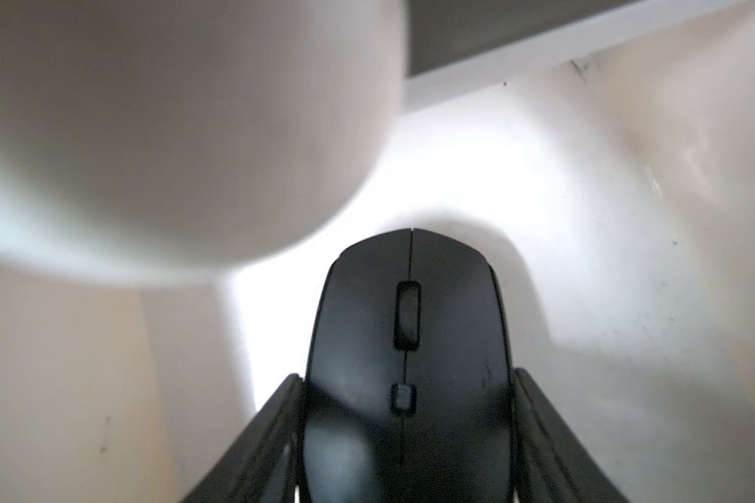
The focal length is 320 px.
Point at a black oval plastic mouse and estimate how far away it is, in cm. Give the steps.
Location: (409, 412)
Edge pixels: (307, 367), (510, 367)
Size in pixels = 510 - 307 = 203 px
Real size: about 5.2 cm
Depth = focal length * real size / size in pixels = 320 * 5.2 / 203 = 8.2 cm
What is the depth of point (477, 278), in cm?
9.1
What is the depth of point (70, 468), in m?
0.079
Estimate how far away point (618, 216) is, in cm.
10.7
